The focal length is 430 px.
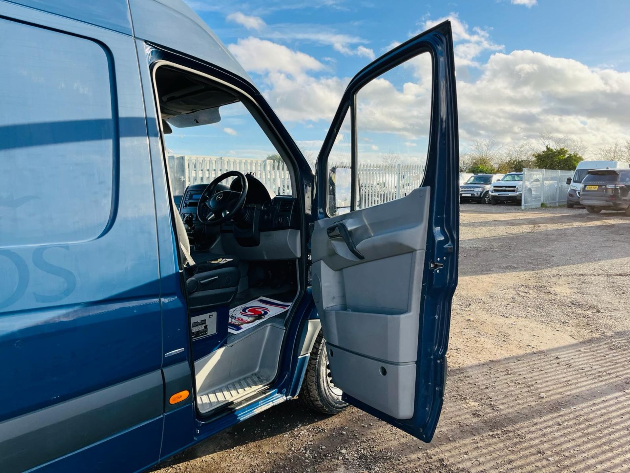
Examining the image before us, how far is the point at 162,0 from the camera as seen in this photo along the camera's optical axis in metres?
1.86

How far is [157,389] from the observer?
1759mm

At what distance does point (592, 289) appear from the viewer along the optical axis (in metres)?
6.15

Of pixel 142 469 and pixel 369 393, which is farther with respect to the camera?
pixel 369 393

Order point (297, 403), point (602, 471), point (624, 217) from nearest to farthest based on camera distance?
point (602, 471) → point (297, 403) → point (624, 217)

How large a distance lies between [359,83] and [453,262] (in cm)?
114

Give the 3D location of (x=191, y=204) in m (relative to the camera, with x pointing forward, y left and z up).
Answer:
(3.69, 1.05, 0.27)

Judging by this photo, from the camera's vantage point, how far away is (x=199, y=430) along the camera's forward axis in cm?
203

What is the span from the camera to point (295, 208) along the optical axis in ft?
9.61

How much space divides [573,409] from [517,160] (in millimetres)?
31808

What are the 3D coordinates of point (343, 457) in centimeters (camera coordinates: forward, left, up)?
(250, -17, -127)

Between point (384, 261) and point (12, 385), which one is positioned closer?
point (12, 385)

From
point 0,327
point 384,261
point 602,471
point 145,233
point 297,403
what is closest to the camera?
point 0,327

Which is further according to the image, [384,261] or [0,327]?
[384,261]

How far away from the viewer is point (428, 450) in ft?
8.43

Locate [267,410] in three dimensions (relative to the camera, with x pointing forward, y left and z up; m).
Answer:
(3.03, 0.33, -1.21)

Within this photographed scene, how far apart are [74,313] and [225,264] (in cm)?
106

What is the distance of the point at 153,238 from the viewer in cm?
170

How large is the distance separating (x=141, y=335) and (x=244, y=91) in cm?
138

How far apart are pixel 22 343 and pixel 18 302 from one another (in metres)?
0.13

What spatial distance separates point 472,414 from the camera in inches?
117

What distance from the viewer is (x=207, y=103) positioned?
121 inches

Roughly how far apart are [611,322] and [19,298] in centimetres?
549
